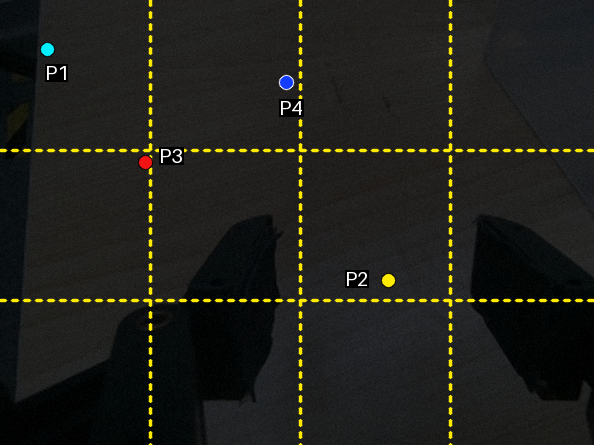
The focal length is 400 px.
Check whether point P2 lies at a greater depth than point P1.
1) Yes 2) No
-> 2) No
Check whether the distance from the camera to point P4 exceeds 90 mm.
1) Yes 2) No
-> 1) Yes
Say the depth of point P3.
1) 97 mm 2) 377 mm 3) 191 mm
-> 3) 191 mm
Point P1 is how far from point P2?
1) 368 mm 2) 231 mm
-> 2) 231 mm
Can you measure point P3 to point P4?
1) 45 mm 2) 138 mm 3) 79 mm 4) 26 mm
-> 3) 79 mm
